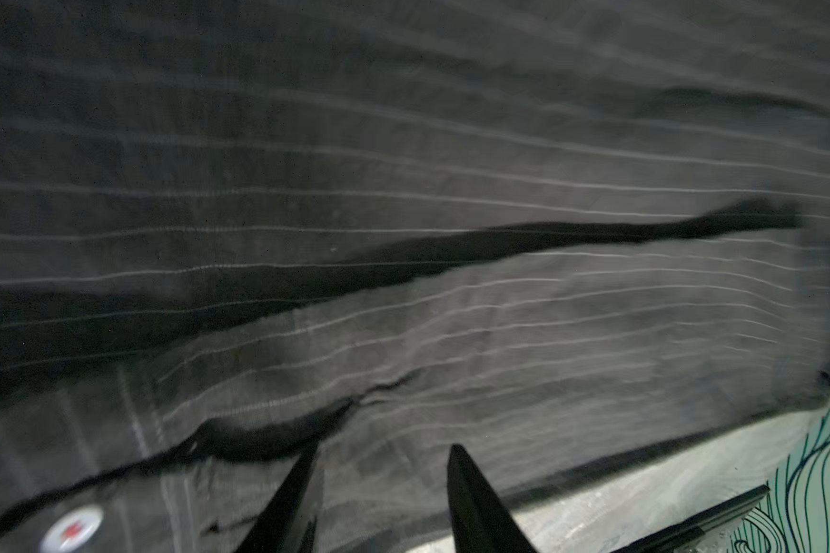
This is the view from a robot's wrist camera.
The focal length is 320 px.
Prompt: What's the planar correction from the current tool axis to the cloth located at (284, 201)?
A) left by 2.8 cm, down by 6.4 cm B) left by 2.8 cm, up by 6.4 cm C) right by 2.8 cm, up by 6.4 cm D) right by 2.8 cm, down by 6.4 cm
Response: B

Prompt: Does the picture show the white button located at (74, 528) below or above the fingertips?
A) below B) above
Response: A

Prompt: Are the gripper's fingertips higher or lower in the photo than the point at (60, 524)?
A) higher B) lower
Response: A

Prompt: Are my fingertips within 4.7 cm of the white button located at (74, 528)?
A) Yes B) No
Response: B

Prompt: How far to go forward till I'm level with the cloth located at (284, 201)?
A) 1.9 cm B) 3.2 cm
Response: B

